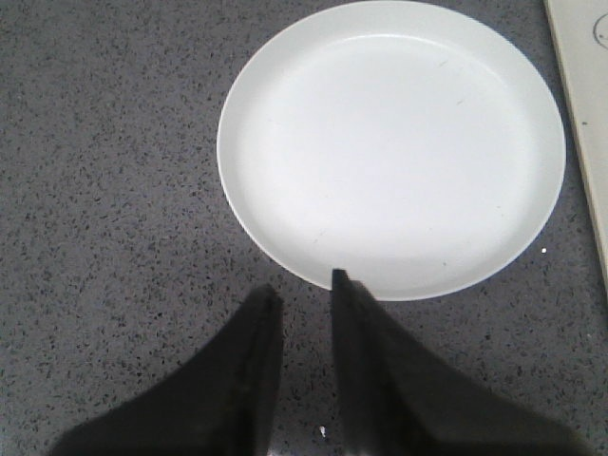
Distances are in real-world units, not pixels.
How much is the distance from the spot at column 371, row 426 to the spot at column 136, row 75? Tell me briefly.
It comes to 11.2 in.
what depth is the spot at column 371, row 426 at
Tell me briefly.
3.3 in from the camera.
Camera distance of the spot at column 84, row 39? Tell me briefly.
Somewhere near 12.8 in.
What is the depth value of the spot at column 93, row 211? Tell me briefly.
Looks like 10.8 in.
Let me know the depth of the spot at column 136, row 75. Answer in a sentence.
The camera is 12.1 in from the spot at column 136, row 75.
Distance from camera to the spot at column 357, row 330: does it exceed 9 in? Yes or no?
No.
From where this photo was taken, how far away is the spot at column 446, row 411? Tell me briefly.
Looks like 2.6 in.
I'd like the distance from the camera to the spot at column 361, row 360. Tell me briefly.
Roughly 3.7 in.
